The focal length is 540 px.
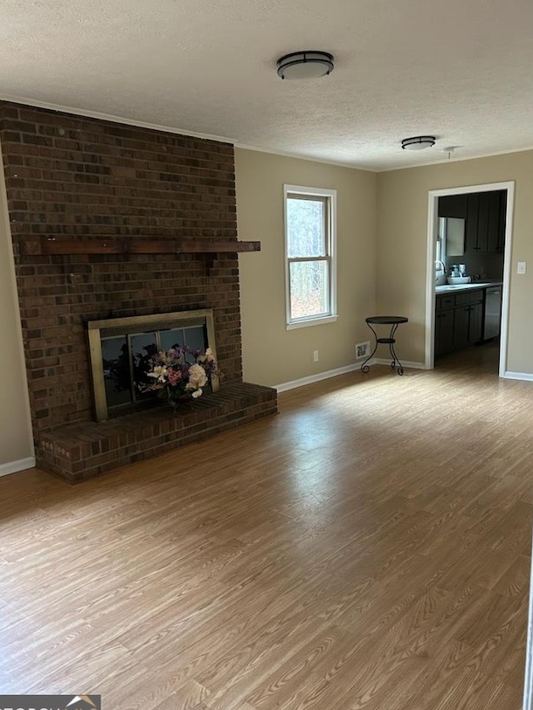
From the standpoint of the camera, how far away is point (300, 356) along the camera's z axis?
591cm

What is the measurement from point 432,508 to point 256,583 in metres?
1.17

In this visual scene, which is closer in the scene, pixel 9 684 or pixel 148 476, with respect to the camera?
pixel 9 684

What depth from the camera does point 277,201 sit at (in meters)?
5.43

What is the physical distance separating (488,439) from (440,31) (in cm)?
276

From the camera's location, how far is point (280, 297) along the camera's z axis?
560 centimetres

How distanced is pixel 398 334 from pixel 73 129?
14.8ft

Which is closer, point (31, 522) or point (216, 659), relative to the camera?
point (216, 659)

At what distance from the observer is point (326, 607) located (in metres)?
2.15

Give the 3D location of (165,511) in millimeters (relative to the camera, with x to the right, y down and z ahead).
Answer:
(-568, 881, 3035)

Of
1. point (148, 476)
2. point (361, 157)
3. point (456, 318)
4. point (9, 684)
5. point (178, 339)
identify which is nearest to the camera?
point (9, 684)

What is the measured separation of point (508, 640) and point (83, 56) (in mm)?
3204

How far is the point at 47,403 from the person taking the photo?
12.2 feet

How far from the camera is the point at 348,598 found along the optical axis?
220cm

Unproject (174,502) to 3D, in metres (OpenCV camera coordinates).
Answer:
(-0.54, 0.86, 3.14)

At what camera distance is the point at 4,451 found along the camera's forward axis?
3.62 metres

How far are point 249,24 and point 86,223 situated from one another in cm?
196

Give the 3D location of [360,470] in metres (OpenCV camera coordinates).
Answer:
(0.62, 0.76, 3.55)

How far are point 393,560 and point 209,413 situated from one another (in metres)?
2.15

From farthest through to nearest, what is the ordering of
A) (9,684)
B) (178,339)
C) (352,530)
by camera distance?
(178,339) > (352,530) > (9,684)

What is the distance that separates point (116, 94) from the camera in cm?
338

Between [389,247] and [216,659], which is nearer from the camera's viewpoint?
[216,659]

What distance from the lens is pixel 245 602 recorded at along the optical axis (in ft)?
7.23
